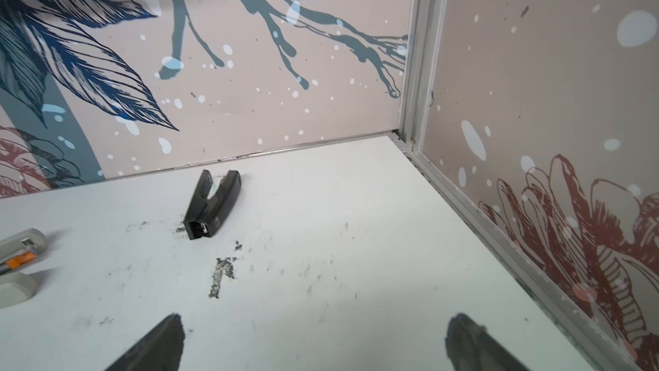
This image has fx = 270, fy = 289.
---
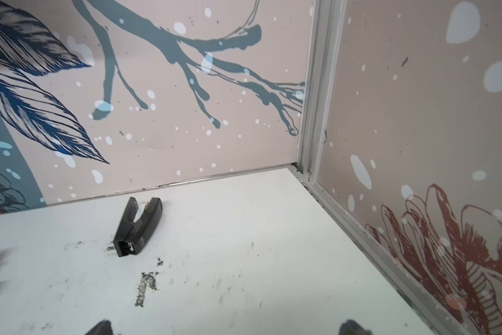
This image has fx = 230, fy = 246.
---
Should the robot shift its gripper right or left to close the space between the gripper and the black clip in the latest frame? Left
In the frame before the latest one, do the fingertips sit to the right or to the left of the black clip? Right
